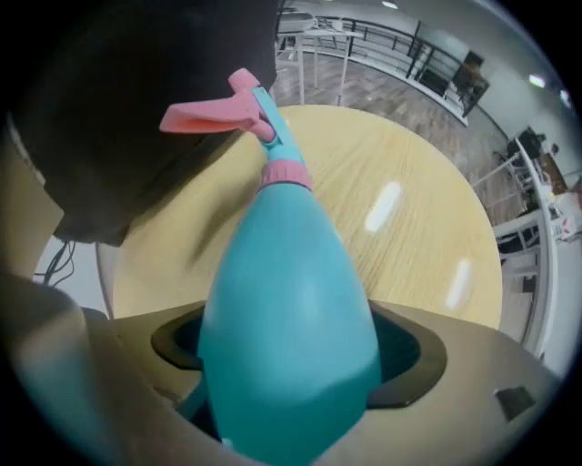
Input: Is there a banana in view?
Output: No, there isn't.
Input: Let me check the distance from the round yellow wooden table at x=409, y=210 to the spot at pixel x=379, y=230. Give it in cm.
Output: ~5.2cm
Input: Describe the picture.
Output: A gripper holds a teal spray bottle with a pink trigger near a round light-wood table in an office-like room.
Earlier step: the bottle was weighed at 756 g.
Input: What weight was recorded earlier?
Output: 756 g
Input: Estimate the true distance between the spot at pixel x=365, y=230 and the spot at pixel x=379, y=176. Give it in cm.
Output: ~7.5cm
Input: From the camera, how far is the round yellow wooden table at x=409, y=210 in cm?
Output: ~12.9cm
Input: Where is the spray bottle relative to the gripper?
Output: The spray bottle is between the gripper's jaws.
